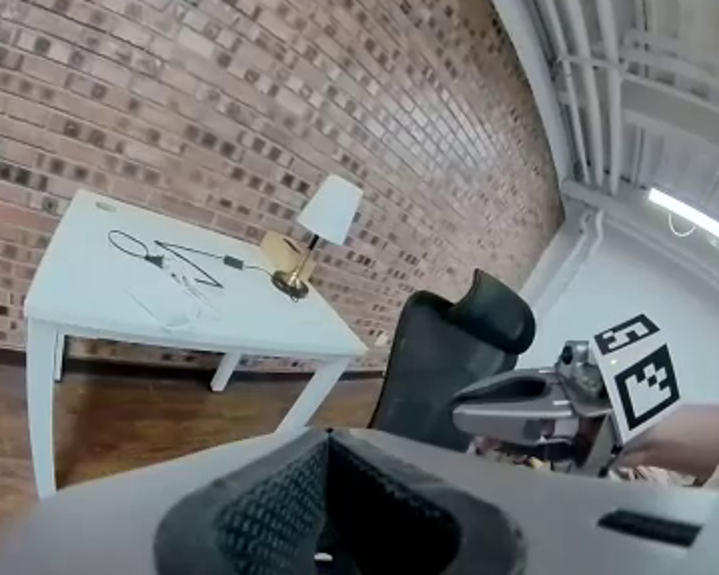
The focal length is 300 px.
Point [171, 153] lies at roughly 78.4 cm from the camera.
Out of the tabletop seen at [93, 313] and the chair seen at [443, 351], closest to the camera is the tabletop.
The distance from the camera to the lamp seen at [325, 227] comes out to 85.2 cm.
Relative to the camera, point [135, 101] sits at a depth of 63.9 cm.
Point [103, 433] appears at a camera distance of 81.3 cm.
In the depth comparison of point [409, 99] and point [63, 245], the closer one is point [63, 245].
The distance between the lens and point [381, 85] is 109.5 cm.
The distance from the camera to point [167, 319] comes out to 46.2 cm.
